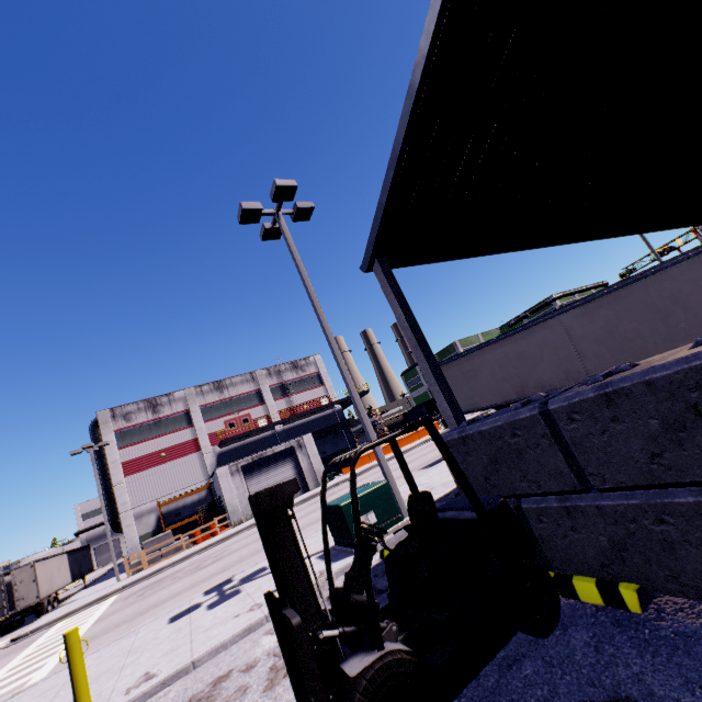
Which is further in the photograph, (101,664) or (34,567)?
(34,567)

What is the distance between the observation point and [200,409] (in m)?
38.7

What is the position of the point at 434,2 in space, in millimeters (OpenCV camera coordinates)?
(1113, -4620, 4656)

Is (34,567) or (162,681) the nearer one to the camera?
(162,681)

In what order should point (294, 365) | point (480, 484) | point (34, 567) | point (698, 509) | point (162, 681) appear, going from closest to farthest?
point (698, 509)
point (480, 484)
point (162, 681)
point (34, 567)
point (294, 365)

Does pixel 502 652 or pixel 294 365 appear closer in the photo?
pixel 502 652

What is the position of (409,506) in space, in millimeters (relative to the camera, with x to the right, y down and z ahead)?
(660, 1745, 3945)

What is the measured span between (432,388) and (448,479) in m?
5.83

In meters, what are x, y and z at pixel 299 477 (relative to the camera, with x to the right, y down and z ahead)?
(-4.70, 11.69, 32.38)

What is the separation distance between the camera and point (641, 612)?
3.04 meters

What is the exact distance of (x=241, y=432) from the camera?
3928 cm

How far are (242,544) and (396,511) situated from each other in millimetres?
13988

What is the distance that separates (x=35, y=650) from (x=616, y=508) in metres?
21.3

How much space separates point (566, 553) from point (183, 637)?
24.4 feet

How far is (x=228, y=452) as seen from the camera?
3800cm

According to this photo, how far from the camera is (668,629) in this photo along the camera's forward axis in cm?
278

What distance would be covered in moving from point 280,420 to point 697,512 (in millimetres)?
37608

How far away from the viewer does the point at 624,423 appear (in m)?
3.12

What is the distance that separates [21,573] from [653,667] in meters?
37.7

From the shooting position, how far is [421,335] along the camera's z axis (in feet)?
22.5

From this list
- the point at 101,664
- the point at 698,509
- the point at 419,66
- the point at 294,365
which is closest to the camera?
the point at 698,509

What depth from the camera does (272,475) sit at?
103ft

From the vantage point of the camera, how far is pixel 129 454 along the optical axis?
1356 inches
